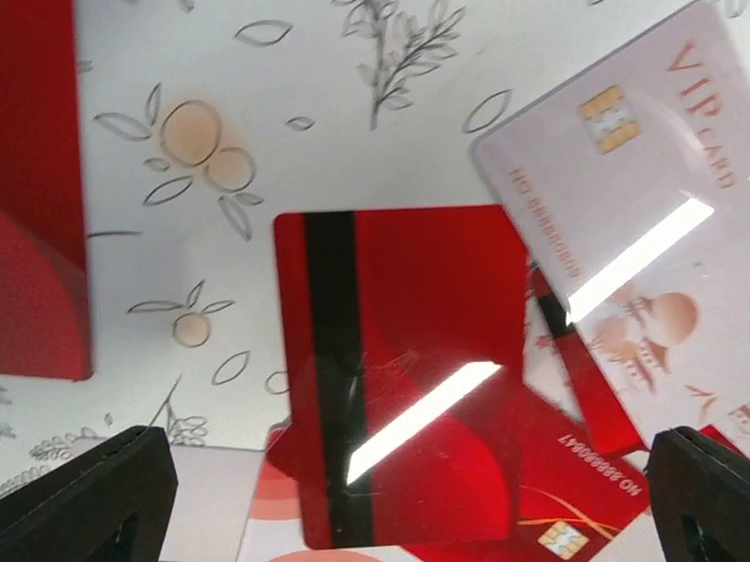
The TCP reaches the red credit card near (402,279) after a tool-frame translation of 0.2 centimetres left, 1.8 centimetres up and 3.3 centimetres forward.
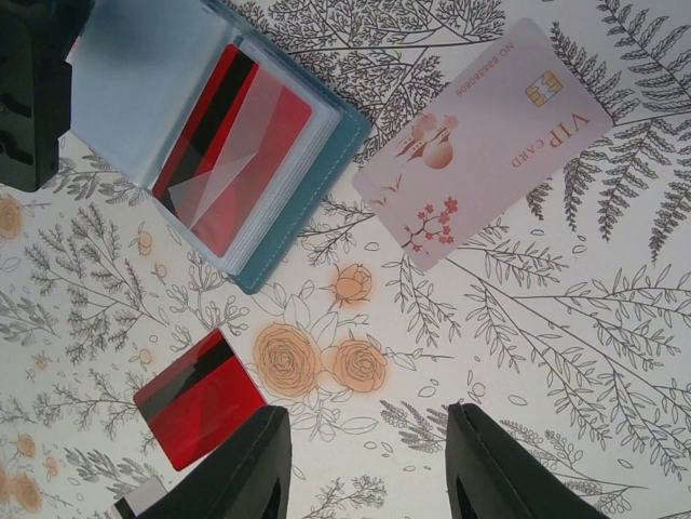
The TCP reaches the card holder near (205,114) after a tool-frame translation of 8.2 centimetres left, 4.2 centimetres up and 15.5 centimetres forward.
